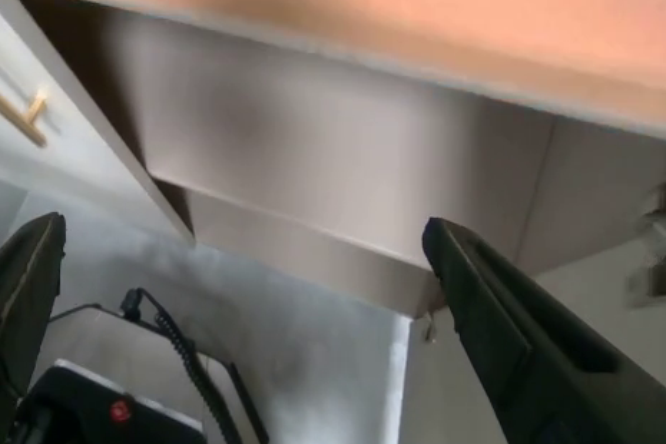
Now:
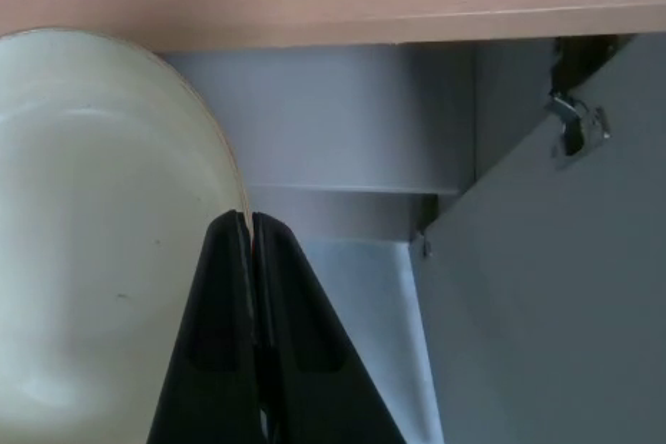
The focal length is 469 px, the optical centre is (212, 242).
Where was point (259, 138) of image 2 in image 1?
[290, 162]
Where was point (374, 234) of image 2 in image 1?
[378, 299]
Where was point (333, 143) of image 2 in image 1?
[366, 190]
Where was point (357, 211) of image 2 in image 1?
[367, 271]
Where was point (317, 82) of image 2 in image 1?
[367, 122]
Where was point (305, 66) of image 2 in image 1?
[360, 102]
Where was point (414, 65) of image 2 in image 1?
[475, 134]
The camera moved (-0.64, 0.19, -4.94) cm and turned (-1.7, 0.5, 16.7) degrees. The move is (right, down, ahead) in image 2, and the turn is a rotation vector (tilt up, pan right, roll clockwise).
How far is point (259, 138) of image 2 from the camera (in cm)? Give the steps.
Same point in image 1: (290, 162)
Lens distortion: small
Corrected for the turn = (290, 162) rotated by (1.7, -0.5, -16.7) degrees = (258, 129)
Shift in y = 129 - 138 = -9 px, too small to triangulate
Depth by eye ~ 56.1 cm
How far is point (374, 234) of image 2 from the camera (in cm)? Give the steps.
Same point in image 1: (378, 299)
Lens distortion: small
Corrected for the turn = (378, 299) rotated by (1.7, -0.5, -16.7) degrees = (381, 236)
Shift in x = 381 - 374 = 7 px, too small to triangulate
Depth by eye ~ 75.6 cm
